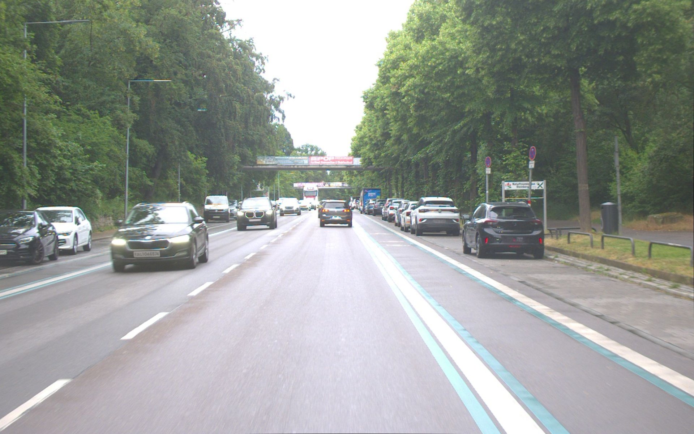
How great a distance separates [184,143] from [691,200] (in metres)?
37.3

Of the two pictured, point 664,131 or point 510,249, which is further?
point 664,131

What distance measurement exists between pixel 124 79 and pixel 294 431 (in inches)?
2434

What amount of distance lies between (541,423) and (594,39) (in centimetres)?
2611

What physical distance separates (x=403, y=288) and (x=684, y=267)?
5.57m

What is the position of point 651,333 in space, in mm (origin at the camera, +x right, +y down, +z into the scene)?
(3601, 1405, 14537)

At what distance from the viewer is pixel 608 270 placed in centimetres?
2585

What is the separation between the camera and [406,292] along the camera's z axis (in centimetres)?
2047

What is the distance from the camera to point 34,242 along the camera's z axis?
31.3 meters

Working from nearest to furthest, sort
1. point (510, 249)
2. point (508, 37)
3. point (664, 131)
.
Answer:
point (510, 249) → point (508, 37) → point (664, 131)

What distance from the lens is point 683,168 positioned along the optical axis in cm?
4863

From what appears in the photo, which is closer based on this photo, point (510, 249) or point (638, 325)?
point (638, 325)

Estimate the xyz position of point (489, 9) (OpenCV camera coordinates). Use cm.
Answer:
(424, -587, 3615)

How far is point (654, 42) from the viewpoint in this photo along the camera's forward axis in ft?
105

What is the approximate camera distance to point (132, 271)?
27.1 metres

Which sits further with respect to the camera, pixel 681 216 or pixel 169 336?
pixel 681 216

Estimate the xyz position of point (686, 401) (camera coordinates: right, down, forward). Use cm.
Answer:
(263, 144, 954)

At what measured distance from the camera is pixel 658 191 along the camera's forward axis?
161 ft

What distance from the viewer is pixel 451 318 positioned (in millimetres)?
16037

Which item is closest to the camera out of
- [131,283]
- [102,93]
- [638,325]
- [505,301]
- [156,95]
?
[638,325]

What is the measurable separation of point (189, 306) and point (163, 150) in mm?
58870

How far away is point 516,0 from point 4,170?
68.8ft

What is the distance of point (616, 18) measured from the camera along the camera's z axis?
107ft
